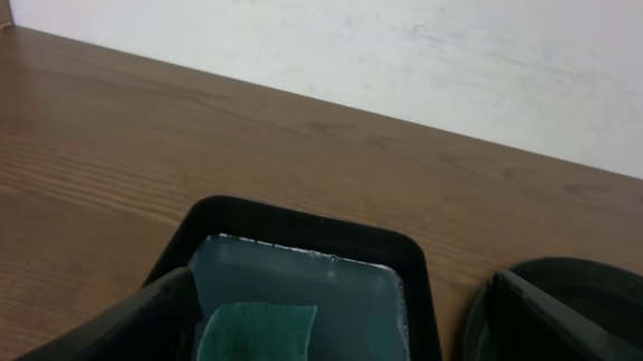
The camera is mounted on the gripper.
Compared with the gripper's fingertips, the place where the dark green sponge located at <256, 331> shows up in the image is lower.
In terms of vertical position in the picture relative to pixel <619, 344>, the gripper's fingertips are further up.
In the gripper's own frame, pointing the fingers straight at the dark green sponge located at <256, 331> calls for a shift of 5.2 cm left and 11.9 cm down.
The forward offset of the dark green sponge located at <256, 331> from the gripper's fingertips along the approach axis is 8.2 cm.
